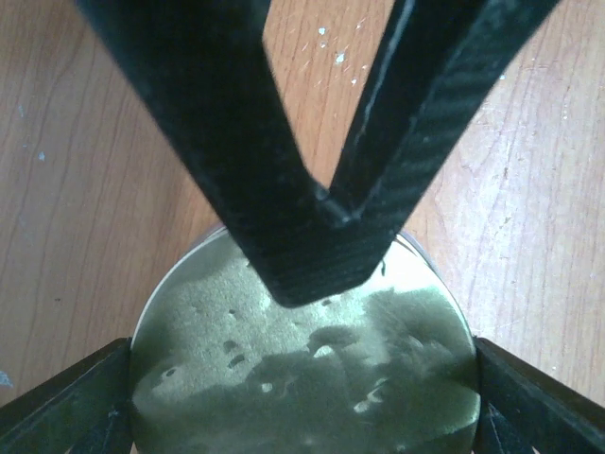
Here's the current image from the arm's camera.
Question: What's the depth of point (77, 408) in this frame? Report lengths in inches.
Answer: Depth: 2.7 inches.

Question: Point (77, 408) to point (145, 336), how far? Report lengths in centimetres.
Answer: Best guess: 1.9 centimetres.

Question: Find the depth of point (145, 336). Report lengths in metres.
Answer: Approximately 0.085 metres.

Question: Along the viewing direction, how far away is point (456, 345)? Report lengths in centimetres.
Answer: It's about 8.1 centimetres away.

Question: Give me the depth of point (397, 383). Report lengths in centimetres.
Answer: That's 8.1 centimetres.

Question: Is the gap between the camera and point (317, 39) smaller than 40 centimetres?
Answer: Yes.

